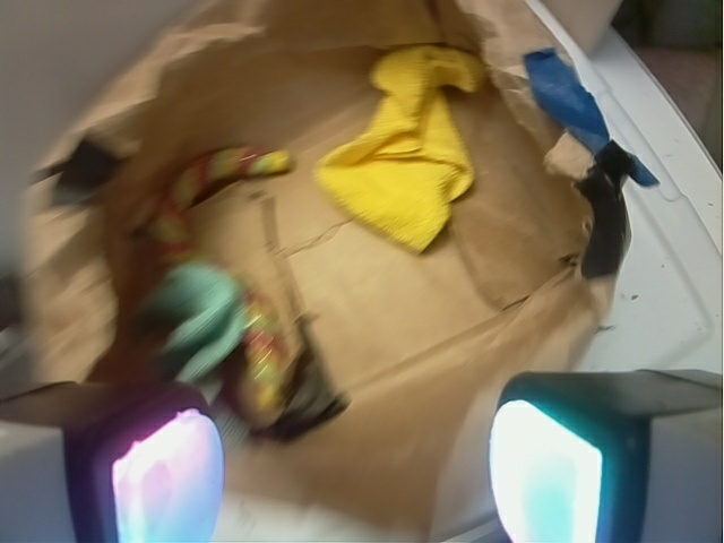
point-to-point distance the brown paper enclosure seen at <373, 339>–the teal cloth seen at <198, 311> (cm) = 9.9
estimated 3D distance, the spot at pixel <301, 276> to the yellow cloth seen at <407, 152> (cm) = 9.8
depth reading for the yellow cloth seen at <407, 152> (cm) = 21.8
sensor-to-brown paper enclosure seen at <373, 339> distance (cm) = 21.9
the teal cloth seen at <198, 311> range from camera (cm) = 19.9
